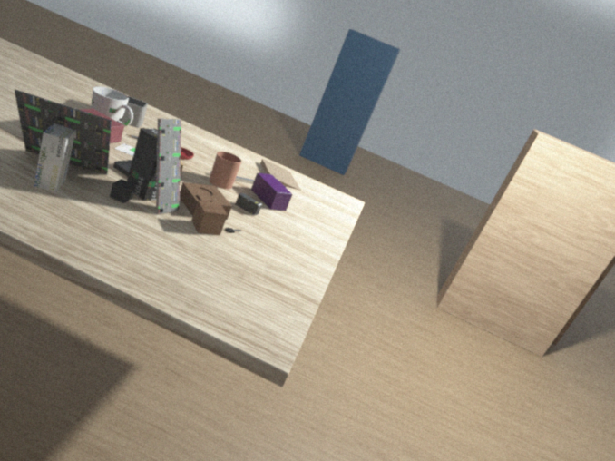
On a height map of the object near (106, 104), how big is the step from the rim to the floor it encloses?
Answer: 8.1 cm
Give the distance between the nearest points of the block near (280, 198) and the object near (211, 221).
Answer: 22.0 cm
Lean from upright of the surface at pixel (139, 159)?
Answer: 0 deg
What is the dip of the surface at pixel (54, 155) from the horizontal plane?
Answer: 90 deg
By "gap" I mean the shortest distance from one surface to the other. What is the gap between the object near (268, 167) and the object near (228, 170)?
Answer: 15.5 cm
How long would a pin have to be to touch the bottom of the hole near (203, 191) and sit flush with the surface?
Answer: 0.3 cm
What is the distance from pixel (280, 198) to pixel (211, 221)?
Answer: 28.8 cm
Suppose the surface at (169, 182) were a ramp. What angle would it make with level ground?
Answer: 70 deg
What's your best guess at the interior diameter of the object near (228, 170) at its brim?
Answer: 6.4 cm
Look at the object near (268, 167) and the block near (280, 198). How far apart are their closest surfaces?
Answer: 7.5 cm
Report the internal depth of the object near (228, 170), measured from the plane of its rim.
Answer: 7.2 cm
